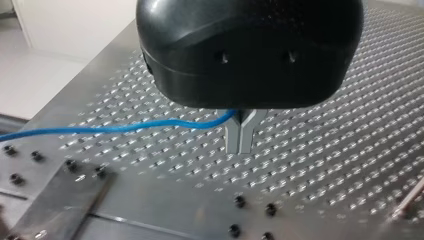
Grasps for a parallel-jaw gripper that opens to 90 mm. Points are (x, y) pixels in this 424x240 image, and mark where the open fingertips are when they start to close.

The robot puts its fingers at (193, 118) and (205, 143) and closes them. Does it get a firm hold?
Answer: Yes

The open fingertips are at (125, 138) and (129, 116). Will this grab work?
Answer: No

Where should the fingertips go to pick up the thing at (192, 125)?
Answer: [[166, 135], [172, 116]]

